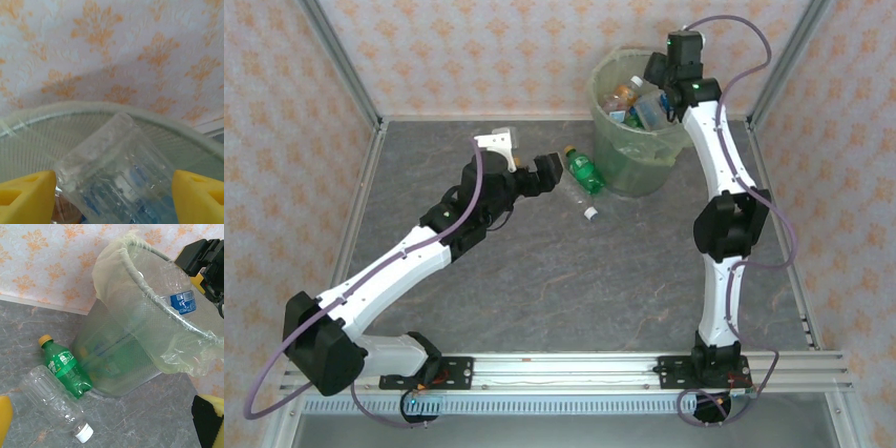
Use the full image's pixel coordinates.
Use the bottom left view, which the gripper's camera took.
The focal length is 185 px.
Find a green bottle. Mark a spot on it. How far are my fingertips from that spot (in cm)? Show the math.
Where the fingertips would meet: at (100, 404), depth ≈ 9.4 cm
Green bottle: at (65, 371), depth ≈ 38.4 cm
Forward = object depth - fingertip depth = 38.4 - 9.4 = 29.0 cm
Right of the fingertips ≈ -6.9 cm
Down from the fingertips ≈ 3.8 cm
Total distance = sqrt(forward^2 + right^2 + down^2) = sqrt(29.0^2 + (-6.9)^2 + 3.8^2) = 30.1 cm
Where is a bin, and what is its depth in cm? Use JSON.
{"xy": [128, 355], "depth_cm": 32.8}
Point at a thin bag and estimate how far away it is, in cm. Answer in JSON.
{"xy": [198, 350], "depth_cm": 27.3}
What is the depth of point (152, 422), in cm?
47.3
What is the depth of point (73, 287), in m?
0.569
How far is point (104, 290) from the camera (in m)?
0.324
